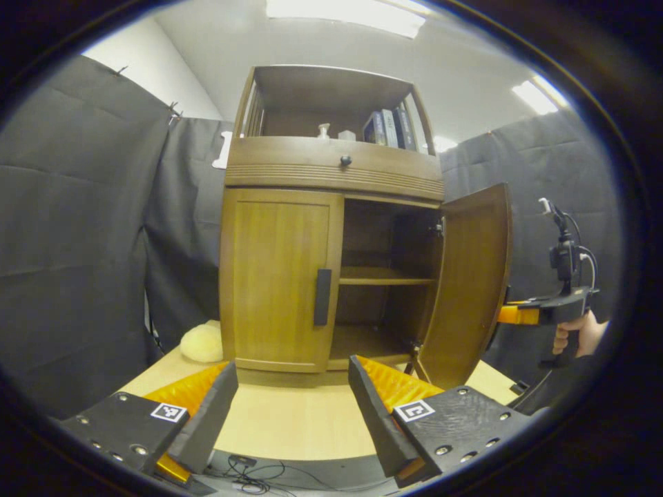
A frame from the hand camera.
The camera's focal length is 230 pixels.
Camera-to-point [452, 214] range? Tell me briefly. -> Depth: 19.3in.
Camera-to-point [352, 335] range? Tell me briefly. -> Depth: 30.1in.
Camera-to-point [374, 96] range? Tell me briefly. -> Depth: 26.1in.
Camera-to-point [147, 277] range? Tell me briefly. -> Depth: 31.8in.
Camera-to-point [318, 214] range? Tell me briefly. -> Depth: 19.2in.
